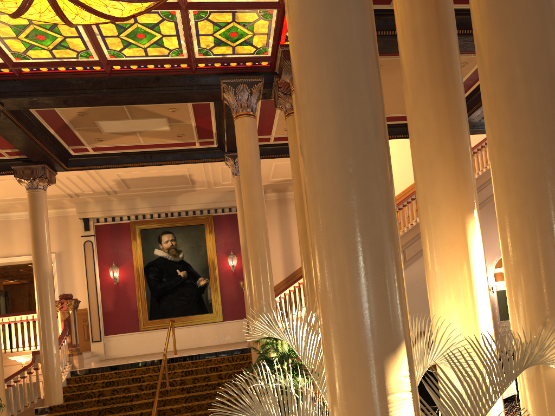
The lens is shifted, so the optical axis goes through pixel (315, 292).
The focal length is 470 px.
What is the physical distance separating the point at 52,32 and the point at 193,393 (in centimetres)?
674

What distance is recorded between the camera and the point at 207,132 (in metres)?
9.93

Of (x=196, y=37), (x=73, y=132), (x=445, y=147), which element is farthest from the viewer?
(x=73, y=132)

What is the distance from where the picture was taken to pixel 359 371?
1678 mm

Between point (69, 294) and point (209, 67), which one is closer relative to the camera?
point (209, 67)

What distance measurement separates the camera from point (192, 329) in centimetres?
1487

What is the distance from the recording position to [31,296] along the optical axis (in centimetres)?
1930

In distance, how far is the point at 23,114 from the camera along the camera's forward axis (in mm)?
8045

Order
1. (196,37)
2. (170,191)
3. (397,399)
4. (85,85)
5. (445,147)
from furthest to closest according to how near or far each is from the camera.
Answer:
(170,191) > (85,85) > (196,37) > (445,147) > (397,399)

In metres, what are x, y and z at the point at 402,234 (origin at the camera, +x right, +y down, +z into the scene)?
(2.31, -1.50, 12.41)

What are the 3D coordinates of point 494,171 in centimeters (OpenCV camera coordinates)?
(77, -52, 202)

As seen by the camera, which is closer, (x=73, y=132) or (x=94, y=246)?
(x=73, y=132)

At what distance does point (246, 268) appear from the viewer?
10403 millimetres

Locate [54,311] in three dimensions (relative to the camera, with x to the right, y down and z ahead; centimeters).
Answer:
(-539, 41, 978)

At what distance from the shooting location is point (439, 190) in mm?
2686

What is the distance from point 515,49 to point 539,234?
754mm

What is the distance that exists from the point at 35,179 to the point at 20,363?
13.7 feet

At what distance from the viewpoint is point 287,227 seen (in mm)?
15840

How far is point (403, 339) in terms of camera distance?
172cm

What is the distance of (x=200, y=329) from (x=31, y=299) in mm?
9147

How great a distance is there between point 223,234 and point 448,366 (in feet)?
45.2

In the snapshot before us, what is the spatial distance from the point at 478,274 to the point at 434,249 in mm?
282
